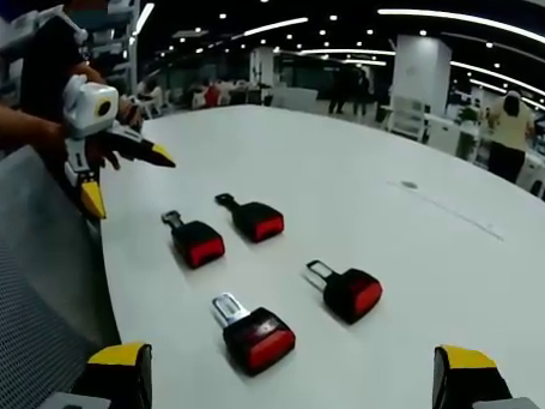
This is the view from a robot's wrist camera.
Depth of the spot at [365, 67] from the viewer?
Roughly 5240 mm.
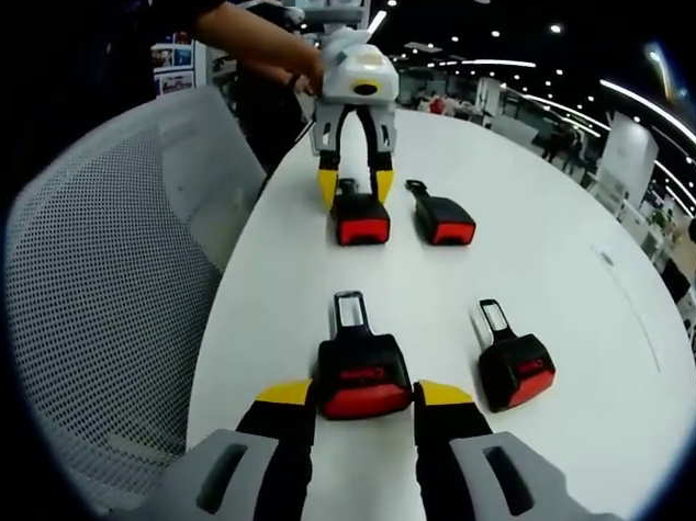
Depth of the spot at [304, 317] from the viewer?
Roughly 169 mm.
